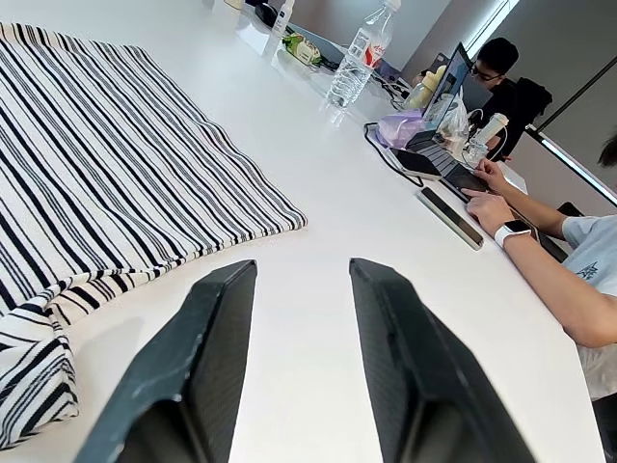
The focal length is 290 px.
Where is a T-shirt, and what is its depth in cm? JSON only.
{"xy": [592, 235], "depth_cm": 74.0}
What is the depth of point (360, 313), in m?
0.09
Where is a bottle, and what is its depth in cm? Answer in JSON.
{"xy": [367, 48], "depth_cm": 59.9}
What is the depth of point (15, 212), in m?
0.17
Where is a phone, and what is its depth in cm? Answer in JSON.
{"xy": [427, 197], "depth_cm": 53.6}
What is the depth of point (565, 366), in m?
0.40
